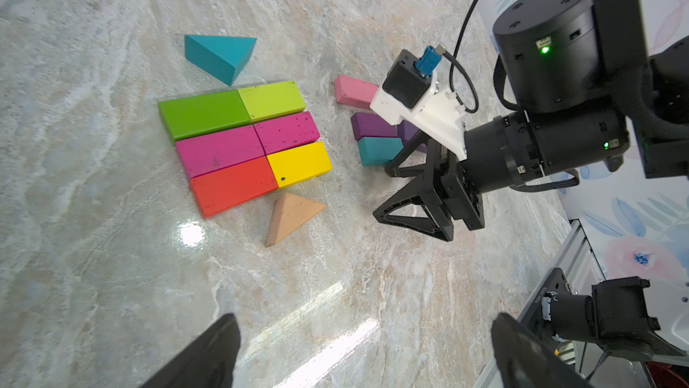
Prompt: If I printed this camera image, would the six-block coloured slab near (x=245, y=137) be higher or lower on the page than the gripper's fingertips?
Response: higher

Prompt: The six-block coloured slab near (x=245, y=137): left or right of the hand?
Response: left

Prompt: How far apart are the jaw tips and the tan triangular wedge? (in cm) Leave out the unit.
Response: 14.2

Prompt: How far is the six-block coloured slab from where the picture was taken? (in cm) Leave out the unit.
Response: 23.0

